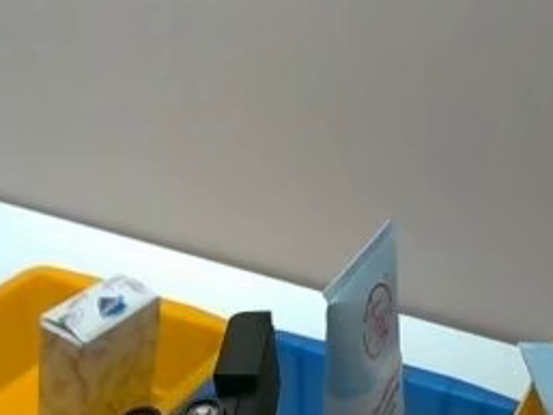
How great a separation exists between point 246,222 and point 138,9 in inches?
7.28

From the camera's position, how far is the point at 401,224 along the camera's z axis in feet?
2.08

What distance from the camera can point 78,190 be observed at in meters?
0.79

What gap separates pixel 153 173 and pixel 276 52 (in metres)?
0.17

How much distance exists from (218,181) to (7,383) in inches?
8.89

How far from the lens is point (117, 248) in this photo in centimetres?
76.8

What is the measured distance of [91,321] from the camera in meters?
0.47

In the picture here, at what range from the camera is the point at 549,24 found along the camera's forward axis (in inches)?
20.27

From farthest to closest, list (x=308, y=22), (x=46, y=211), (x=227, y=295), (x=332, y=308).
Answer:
(x=46, y=211) → (x=227, y=295) → (x=308, y=22) → (x=332, y=308)

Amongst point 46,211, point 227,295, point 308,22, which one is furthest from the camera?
point 46,211

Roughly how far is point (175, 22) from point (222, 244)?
0.615 feet

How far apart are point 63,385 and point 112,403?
0.03 m

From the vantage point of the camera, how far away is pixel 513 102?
0.55m

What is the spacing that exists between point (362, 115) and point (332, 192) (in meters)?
0.07

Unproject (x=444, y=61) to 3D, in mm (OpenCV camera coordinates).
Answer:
(113, -99, 562)

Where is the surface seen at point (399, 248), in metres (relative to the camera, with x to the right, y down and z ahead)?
(0.094, 0.031, 0.644)

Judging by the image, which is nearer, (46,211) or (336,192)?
(336,192)

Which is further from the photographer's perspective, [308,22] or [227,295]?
[227,295]

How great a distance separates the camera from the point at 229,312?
27.10 inches

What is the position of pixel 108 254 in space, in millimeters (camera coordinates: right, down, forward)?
(-140, 41, 757)

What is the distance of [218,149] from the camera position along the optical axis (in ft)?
2.27

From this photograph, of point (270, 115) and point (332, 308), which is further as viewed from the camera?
point (270, 115)

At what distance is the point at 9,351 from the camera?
0.57 m
